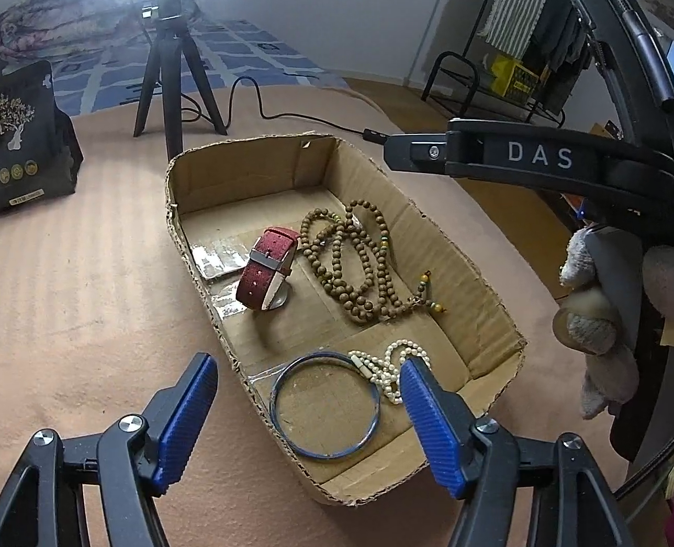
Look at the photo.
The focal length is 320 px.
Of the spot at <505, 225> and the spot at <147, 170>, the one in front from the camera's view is the spot at <147, 170>.
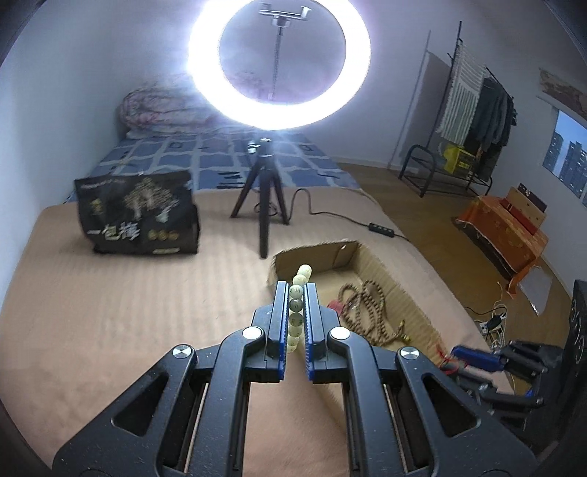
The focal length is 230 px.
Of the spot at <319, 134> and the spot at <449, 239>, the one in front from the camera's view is the spot at <449, 239>.
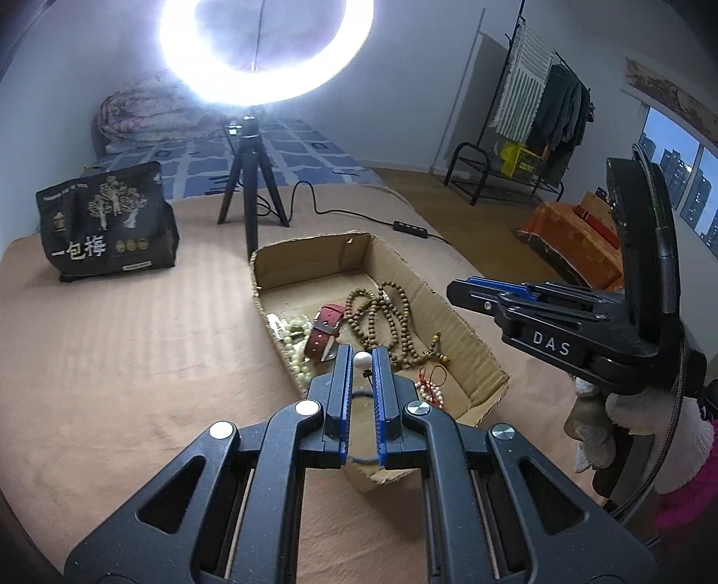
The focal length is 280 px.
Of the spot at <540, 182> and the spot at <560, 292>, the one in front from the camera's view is the spot at <560, 292>.
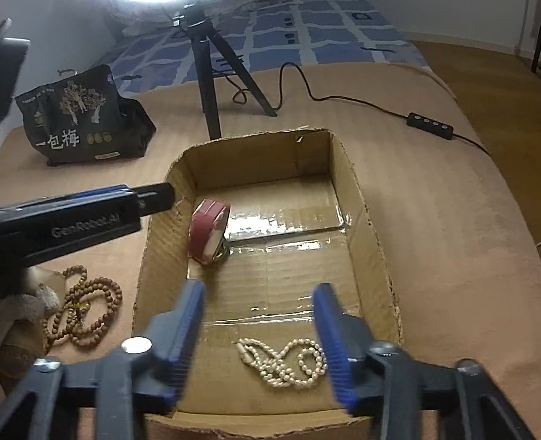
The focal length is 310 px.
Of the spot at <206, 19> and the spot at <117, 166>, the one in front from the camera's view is the spot at <206, 19>.
